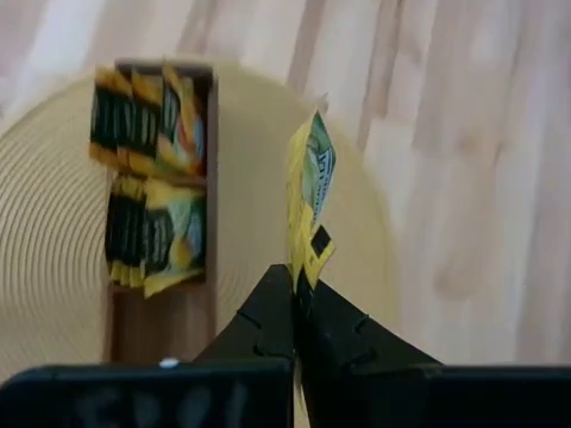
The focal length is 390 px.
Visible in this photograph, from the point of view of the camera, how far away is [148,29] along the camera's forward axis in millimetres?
338

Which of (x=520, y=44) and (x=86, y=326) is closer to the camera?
(x=86, y=326)

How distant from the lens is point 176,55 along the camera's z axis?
13.37 inches

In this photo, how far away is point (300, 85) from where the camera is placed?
0.359m

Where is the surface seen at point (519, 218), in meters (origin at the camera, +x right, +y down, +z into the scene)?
(0.225, 0.004, 0.385)

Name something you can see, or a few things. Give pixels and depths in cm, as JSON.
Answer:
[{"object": "mat", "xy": [20, 262], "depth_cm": 28.9}]

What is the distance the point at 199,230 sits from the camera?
0.281m

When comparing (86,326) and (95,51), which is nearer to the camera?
(86,326)

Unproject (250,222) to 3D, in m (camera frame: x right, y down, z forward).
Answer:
(-0.031, 0.008, 0.331)

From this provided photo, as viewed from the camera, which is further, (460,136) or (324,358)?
(460,136)

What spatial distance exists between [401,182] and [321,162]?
27.2cm

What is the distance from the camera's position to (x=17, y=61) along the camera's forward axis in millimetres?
311

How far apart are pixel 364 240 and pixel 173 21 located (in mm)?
263

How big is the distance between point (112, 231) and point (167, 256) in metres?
0.040

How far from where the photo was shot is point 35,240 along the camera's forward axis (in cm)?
29.2

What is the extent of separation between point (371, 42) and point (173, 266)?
0.287m

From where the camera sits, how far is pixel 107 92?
24.8 cm

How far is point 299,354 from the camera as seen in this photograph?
0.292ft
